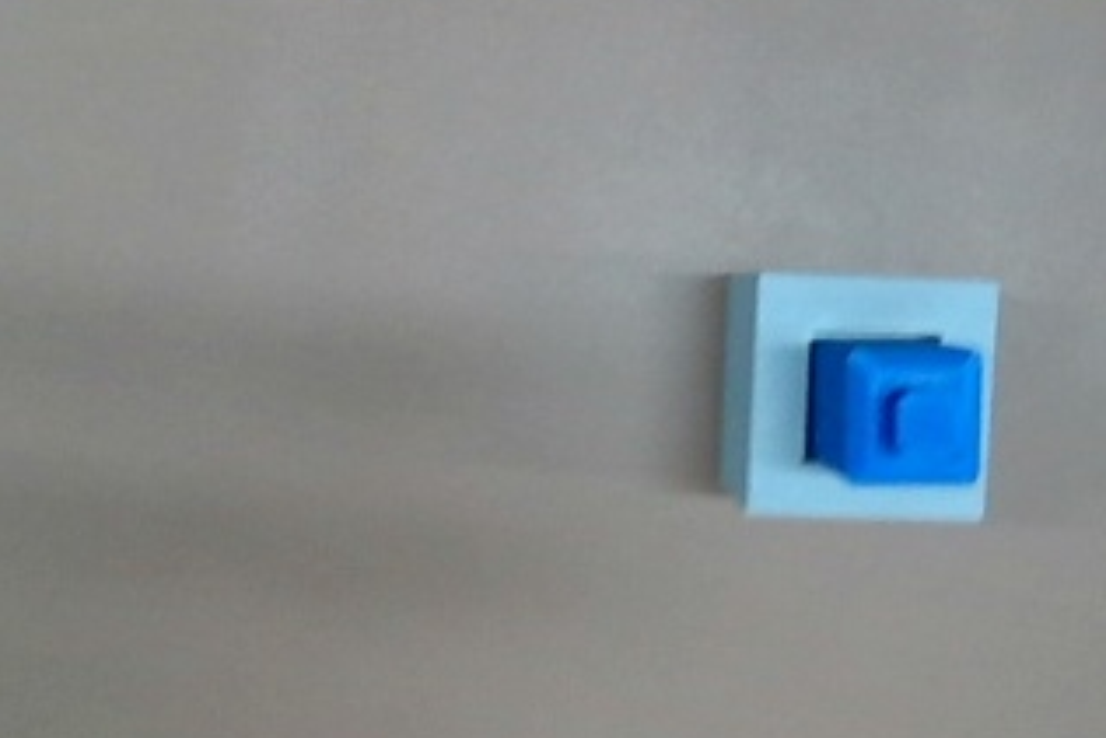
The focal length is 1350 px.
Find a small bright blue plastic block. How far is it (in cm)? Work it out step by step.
Location: (897, 410)
Edge pixels: (810, 412), (981, 412)
Span in pixels = 981 - 810 = 171 px
Real span ≈ 6.3 cm
Depth = focal length * real span / span in pixels = 1350 * 6.3 / 171 = 49.7 cm
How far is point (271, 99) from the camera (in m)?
0.564
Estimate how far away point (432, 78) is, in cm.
56.8
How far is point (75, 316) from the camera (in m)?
0.564
